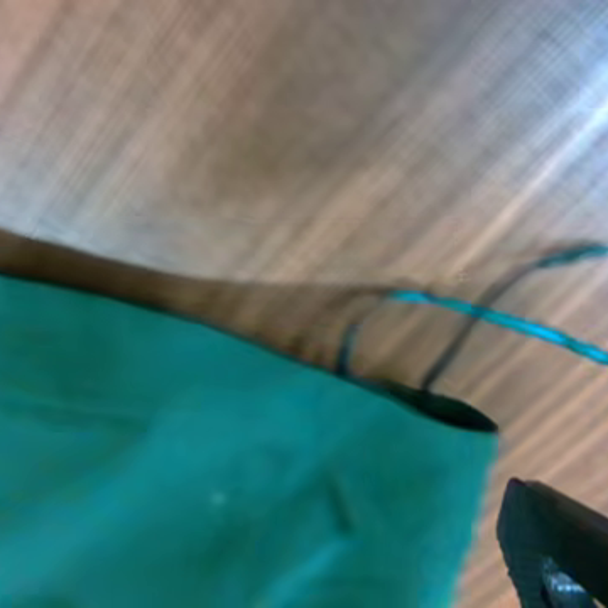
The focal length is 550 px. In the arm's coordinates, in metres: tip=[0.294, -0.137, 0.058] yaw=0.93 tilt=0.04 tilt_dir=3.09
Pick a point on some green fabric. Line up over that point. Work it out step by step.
Green fabric: pixel (196, 475)
Going straight down, the gripper lands at: (255, 331)
Error right in the picture ~ -0.018 m
Error up in the picture ~ -0.051 m
Picture right, in the arm's axes = (cos(yaw), sin(yaw)) = (cos(0.93), sin(0.93)) = (0.598, 0.802)
Picture up, in the arm's axes = (-sin(yaw), cos(yaw)) = (-0.802, 0.598)
Move = error right * picture right + error up * picture up = -0.018 * (0.598, 0.802) + (-0.051) * (-0.802, 0.598) = (0.030, -0.045) m
Goal = tip + move = (0.294, -0.137) + (0.030, -0.045) = (0.324, -0.182) m
Distance to move = sqrt(0.030**2 + (-0.045)**2) = 0.054 m
Already lined up (within 0.02 m)? 0.054 >= 0.02, so no
